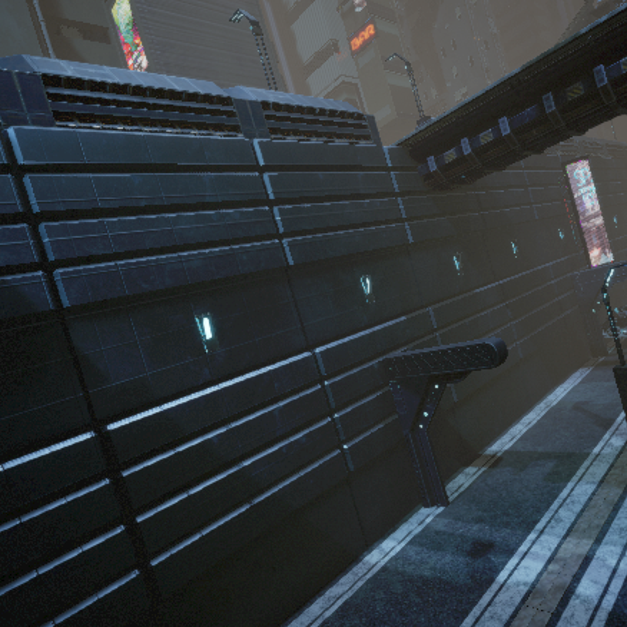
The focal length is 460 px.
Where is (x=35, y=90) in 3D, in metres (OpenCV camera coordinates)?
(-5.74, -4.54, 9.40)

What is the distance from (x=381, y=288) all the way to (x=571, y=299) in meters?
16.3

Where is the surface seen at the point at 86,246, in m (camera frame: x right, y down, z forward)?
(-4.55, -1.31, 9.00)

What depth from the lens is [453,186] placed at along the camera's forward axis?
18.4m

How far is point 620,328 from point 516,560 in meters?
20.7

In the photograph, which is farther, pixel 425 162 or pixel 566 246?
pixel 566 246

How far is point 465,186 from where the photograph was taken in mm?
20524

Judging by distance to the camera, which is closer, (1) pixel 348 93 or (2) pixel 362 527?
(2) pixel 362 527

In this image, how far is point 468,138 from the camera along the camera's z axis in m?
16.5

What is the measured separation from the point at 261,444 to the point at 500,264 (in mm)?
15692

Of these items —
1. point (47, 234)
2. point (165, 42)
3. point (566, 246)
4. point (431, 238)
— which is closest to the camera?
point (47, 234)

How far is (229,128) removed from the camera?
13.0 m

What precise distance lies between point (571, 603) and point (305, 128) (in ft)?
46.0

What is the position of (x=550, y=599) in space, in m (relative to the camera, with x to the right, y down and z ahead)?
(4.75, 5.78, 9.17)

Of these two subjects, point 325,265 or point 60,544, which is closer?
point 60,544

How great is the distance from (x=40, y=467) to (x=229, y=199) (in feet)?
24.3

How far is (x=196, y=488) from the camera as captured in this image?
9.50m

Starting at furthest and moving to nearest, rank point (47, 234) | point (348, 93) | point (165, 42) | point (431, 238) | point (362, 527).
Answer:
point (348, 93) > point (165, 42) > point (431, 238) > point (362, 527) > point (47, 234)

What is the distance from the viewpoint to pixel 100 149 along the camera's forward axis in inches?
380

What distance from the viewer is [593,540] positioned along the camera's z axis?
1070 cm

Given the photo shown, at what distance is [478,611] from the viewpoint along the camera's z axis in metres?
9.30

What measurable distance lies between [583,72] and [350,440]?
12.4 m

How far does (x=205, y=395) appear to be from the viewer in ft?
33.0
